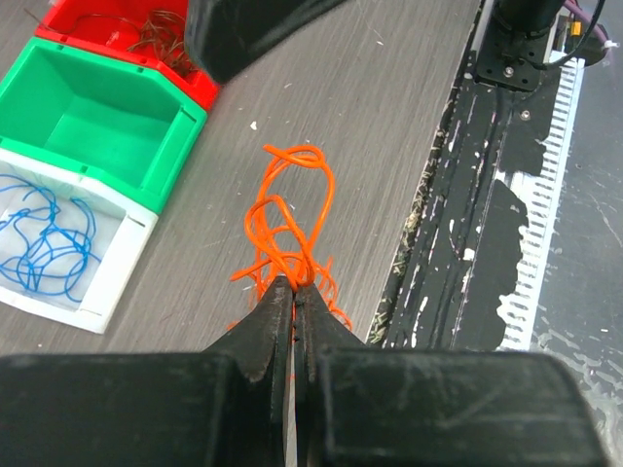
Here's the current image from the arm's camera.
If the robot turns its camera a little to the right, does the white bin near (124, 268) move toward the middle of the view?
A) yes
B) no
B
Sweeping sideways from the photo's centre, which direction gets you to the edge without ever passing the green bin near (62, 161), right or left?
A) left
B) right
B
